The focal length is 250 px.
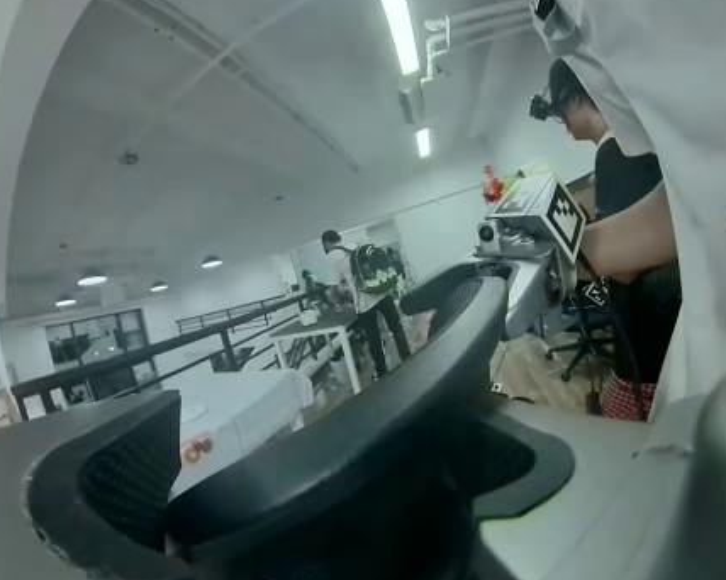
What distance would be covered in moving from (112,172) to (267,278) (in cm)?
398.5

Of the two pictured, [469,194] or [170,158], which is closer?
[170,158]

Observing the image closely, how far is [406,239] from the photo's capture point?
5.500 metres

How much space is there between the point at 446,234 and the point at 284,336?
423.0cm

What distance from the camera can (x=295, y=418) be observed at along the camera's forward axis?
1.165 metres

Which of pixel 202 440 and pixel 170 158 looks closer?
pixel 202 440

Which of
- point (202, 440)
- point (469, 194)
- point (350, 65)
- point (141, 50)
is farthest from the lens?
point (469, 194)

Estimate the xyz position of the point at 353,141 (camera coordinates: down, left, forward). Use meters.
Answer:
(-2.643, 0.087, 4.149)

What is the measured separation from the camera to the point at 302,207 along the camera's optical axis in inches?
222.70

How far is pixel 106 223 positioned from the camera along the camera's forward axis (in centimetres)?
324.0

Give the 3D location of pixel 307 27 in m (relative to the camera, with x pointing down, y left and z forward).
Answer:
(-2.369, 0.377, 1.598)

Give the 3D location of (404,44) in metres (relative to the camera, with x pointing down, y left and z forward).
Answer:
(-1.983, -0.448, 1.597)

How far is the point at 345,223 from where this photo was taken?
5.762 metres

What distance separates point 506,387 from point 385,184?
477.5 cm

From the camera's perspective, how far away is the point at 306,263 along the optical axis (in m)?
5.790

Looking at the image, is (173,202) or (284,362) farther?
(173,202)

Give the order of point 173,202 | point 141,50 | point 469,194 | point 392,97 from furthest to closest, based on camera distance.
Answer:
point 469,194
point 173,202
point 392,97
point 141,50

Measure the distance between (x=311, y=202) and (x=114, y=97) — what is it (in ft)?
14.692

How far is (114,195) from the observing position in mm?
2775

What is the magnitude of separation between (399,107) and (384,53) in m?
1.246

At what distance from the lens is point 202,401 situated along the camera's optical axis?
98.2 cm

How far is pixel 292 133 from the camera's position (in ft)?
10.712

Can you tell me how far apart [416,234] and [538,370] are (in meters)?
3.959
